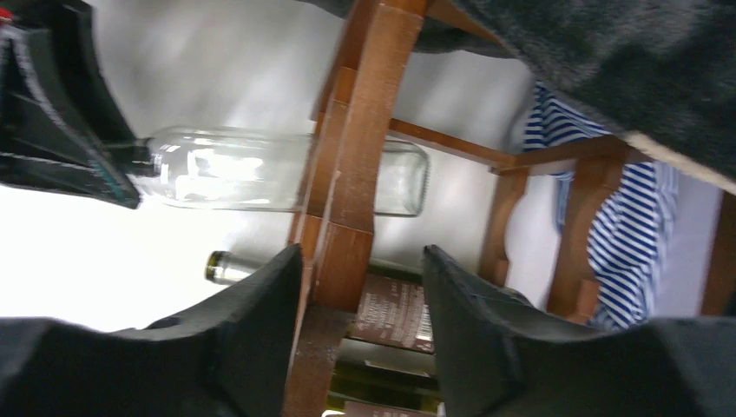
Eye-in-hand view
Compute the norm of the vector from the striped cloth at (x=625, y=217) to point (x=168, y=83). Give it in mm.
~502 mm
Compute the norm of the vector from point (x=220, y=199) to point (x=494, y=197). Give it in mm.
~290 mm
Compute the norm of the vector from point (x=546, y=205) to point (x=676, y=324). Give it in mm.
~447 mm
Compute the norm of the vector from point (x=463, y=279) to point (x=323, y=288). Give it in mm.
~44 mm
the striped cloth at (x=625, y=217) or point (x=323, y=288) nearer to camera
point (x=323, y=288)
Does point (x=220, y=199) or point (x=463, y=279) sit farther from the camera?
point (x=220, y=199)
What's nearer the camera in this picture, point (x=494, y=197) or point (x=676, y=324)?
point (x=676, y=324)
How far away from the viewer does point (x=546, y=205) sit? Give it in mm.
~441 mm
